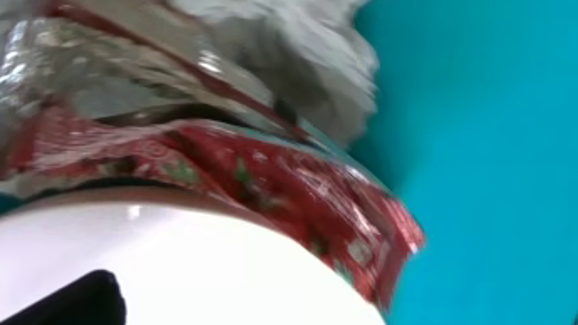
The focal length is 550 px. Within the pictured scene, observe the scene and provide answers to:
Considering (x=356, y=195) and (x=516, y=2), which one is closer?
(x=356, y=195)

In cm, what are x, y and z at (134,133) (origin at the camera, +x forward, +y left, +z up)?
(12.7, 3.4, 0.7)

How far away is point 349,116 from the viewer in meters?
0.16

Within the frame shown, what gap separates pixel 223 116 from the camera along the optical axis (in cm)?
12.9

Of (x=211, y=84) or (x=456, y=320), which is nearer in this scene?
(x=211, y=84)

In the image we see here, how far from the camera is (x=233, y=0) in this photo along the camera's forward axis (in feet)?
0.45

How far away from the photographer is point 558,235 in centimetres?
21.4

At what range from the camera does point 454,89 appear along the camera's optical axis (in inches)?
6.92

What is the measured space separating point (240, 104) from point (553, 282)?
174 millimetres

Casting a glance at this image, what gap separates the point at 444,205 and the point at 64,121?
0.443ft

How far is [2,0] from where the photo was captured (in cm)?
14.2

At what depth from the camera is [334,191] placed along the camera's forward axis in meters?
0.14

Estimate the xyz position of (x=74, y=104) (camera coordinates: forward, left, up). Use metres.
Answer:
(0.127, 0.047, 0.013)

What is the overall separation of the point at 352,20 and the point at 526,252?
4.95 inches

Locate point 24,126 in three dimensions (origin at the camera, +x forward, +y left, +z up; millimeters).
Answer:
(131, 60, 9)

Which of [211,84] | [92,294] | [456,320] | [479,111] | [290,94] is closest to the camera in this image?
[92,294]

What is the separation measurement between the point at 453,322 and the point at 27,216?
17.3 cm

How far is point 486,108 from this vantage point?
0.18 meters

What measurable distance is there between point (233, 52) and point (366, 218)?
2.18 inches

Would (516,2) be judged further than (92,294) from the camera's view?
Yes

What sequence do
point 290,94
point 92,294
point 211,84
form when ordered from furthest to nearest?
1. point 290,94
2. point 211,84
3. point 92,294

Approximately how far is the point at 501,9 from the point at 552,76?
0.03 meters

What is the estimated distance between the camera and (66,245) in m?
0.18
